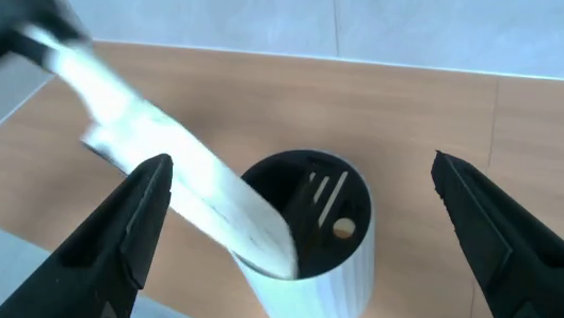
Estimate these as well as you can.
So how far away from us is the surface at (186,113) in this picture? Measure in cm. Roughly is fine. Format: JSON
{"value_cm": 82}
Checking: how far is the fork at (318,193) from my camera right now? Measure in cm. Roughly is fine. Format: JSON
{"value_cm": 35}
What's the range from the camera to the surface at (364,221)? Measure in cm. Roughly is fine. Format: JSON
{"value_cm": 32}
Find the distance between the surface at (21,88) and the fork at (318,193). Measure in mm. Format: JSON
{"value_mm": 936}
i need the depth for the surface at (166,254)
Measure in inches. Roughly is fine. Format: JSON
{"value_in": 22}
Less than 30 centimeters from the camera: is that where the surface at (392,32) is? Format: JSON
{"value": false}
